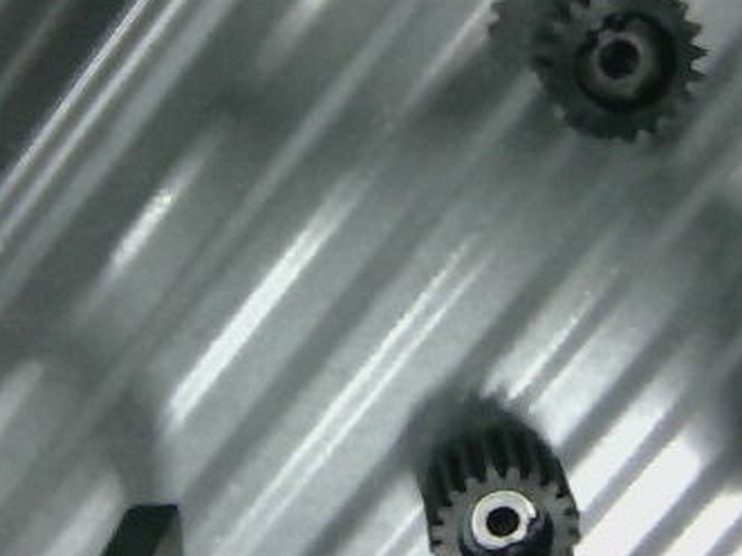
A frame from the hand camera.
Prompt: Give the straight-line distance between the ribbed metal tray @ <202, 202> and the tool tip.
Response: Close to 6.7 centimetres.

